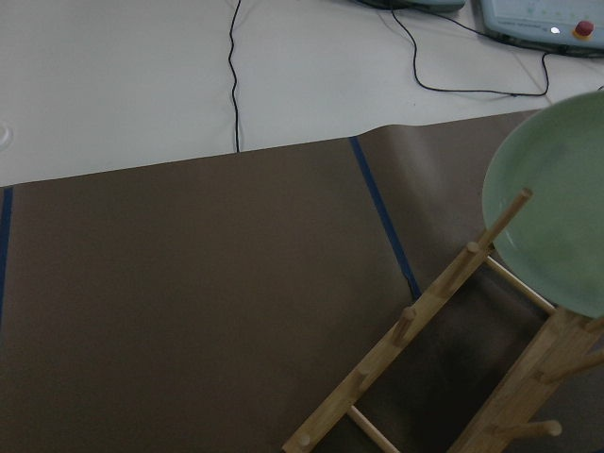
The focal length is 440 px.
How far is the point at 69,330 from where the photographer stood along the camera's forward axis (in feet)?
1.338

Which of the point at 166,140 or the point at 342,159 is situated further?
the point at 166,140

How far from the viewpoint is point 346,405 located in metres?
0.362

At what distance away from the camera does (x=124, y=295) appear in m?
0.427

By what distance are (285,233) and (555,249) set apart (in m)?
0.255

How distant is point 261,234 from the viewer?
471mm

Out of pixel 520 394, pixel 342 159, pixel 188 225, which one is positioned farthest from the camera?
pixel 342 159

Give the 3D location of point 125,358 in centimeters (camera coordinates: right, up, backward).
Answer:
(-16.1, -11.8, -39.8)

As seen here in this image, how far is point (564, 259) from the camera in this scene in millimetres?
370

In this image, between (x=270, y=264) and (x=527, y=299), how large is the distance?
265 mm

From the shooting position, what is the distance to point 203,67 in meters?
0.741

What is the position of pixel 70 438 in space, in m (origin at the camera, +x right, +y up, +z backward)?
(-0.193, -0.175, -0.364)

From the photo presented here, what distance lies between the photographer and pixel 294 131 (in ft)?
2.239

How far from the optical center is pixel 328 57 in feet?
2.550

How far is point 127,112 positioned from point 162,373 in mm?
443

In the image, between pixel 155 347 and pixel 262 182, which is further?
pixel 262 182

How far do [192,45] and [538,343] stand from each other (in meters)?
0.695

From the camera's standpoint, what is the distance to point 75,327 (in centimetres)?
41.0

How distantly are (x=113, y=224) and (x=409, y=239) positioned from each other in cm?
31.8

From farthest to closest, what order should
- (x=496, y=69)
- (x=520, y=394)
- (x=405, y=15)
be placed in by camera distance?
(x=405, y=15) → (x=496, y=69) → (x=520, y=394)

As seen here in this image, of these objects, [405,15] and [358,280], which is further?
[405,15]

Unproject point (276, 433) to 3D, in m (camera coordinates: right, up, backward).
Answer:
(-0.022, -0.175, -0.374)

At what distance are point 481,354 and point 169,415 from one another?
0.291 meters
